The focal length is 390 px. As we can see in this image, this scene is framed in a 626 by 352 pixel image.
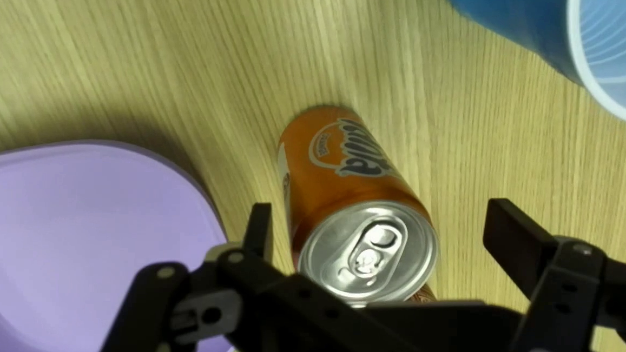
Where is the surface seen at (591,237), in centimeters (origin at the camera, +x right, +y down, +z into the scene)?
(21.3, 4.7, 30.8)

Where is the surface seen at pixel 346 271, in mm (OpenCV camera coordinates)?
(13, 37, 153)

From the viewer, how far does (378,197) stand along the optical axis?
14.2cm

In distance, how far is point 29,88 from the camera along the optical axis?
20.0 centimetres

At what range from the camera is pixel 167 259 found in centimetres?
25.9

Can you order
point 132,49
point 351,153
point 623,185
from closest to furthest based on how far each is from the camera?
point 351,153, point 132,49, point 623,185

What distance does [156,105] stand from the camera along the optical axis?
21.3cm

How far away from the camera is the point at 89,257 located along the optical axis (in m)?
0.249

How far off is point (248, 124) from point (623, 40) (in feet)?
0.575

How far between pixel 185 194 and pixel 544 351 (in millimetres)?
205

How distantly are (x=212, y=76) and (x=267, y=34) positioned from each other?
0.121 feet

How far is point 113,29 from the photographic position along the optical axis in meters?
0.193

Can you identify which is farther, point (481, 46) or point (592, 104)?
point (592, 104)

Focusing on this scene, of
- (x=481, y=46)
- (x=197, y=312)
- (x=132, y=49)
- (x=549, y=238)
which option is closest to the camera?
(x=197, y=312)

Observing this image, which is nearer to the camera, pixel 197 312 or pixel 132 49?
pixel 197 312

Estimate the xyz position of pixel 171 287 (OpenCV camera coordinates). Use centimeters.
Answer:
(-3.5, 2.8, 9.8)

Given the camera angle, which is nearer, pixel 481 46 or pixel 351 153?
pixel 351 153

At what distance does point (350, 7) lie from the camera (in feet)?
0.669

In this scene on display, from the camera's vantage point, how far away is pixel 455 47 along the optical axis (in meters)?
0.222

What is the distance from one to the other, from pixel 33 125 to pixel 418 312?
218 mm

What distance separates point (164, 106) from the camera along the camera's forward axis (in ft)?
0.702

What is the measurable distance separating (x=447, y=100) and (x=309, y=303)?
186 mm

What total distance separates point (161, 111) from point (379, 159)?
12.4 centimetres
